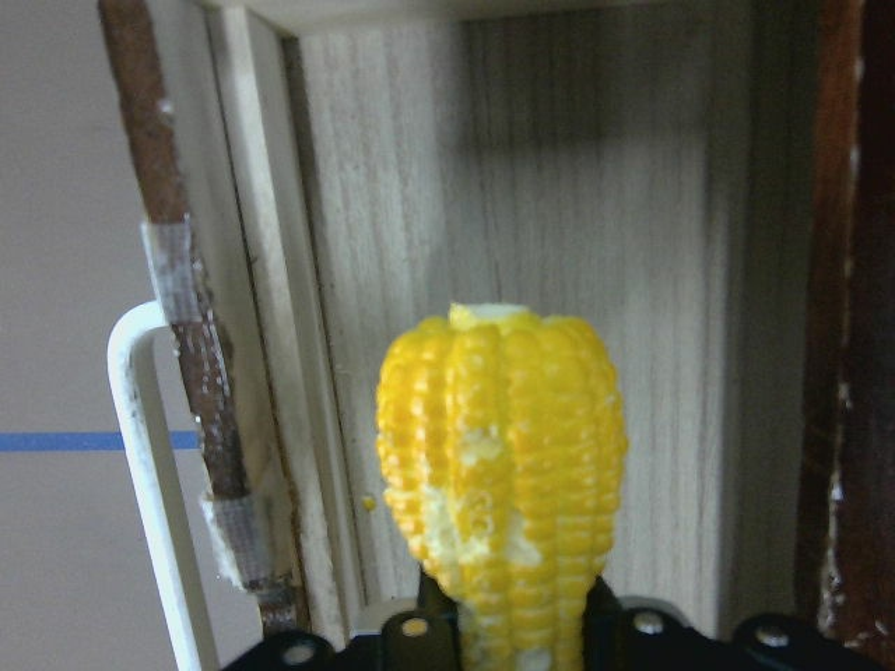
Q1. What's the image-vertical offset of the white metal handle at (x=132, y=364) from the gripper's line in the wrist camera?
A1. 4.9 centimetres up.

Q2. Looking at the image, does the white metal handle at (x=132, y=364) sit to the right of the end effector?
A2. No.

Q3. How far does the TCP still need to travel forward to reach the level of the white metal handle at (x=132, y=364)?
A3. Approx. 1.9 centimetres.

